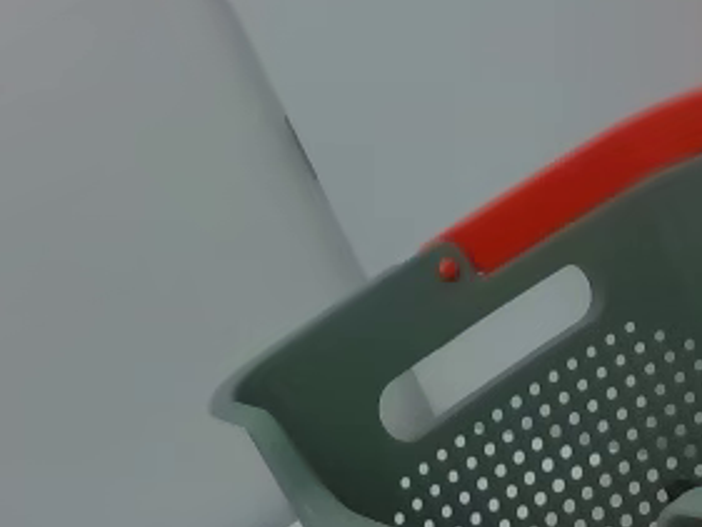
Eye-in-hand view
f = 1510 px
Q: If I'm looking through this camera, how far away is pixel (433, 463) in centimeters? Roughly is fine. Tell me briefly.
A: In camera coordinates, pixel (433, 463) has a depth of 61 centimetres.
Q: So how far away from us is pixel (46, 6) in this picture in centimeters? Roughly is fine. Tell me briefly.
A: Seen from the camera, pixel (46, 6) lies at a depth of 91 centimetres.
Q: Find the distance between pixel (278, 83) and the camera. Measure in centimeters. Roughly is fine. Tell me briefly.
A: The range from the camera to pixel (278, 83) is 96 centimetres.
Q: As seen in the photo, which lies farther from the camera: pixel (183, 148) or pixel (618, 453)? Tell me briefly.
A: When pixel (183, 148) and pixel (618, 453) are compared by camera distance, the farther is pixel (183, 148).
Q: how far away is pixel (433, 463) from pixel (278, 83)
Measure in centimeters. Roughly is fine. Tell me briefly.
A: From pixel (278, 83) to pixel (433, 463) it is 41 centimetres.
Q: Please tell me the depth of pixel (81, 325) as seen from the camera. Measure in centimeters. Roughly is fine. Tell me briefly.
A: In this image, the depth of pixel (81, 325) is roughly 93 centimetres.
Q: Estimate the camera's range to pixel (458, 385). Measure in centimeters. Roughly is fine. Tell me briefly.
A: The distance between the lens and pixel (458, 385) is 97 centimetres.
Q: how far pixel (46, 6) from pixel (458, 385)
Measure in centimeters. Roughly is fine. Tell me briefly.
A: The direct distance between pixel (46, 6) and pixel (458, 385) works out to 35 centimetres.
